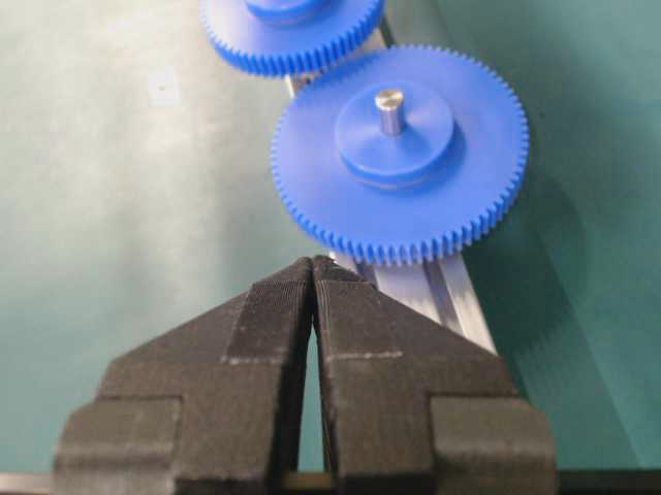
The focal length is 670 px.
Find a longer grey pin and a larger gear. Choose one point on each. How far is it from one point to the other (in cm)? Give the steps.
Longer grey pin: pixel (390, 109), depth ≈ 28.6 cm
Larger gear: pixel (402, 155), depth ≈ 29.5 cm
Offset across the image ≈ 1.9 cm
Depth offset = 29.5 − 28.6 = 0.9 cm
Total distance = √(offset across the image² + depth offset²) = √(1.9² + 0.9²) = 2.1 cm
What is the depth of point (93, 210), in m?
0.39
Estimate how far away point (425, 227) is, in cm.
28.8
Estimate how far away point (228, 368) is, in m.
0.09
